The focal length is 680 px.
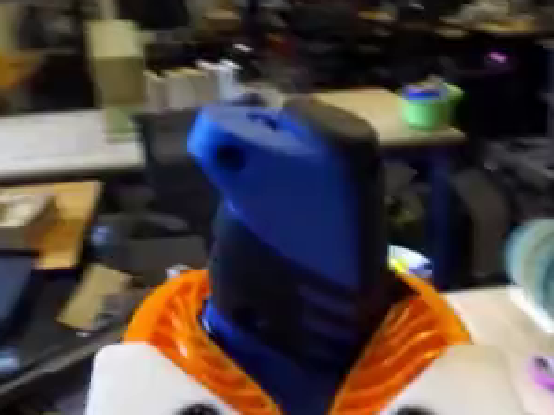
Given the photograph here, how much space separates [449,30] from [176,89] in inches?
103.74

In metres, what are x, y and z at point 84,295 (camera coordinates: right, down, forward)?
(-0.305, 0.140, 1.083)

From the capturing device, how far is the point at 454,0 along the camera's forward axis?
4905 mm

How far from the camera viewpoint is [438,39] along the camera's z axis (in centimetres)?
440.9

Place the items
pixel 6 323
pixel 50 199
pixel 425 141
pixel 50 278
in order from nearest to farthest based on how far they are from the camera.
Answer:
pixel 6 323
pixel 50 278
pixel 50 199
pixel 425 141

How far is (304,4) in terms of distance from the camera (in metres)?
4.89

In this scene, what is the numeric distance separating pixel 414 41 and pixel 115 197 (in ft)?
10.47

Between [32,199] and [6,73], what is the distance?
2.85m

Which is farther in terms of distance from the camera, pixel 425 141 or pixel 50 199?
pixel 425 141

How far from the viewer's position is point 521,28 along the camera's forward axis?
3.99 metres

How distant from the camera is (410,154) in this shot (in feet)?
6.96

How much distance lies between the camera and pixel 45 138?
2256 millimetres

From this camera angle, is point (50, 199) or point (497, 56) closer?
point (50, 199)

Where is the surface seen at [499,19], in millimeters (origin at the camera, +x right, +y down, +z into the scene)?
(1424, -1205, 4331)

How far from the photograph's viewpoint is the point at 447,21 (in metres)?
4.51

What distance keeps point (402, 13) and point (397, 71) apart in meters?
0.60

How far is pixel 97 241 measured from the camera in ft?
4.76

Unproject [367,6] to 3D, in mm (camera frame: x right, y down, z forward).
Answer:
(654, -1445, 4897)

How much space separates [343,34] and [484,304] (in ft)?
13.40

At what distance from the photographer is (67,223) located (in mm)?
1533

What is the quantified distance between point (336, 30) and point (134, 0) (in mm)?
1391

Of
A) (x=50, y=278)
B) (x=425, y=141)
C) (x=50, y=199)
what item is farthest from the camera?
(x=425, y=141)

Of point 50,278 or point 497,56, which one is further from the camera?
point 497,56
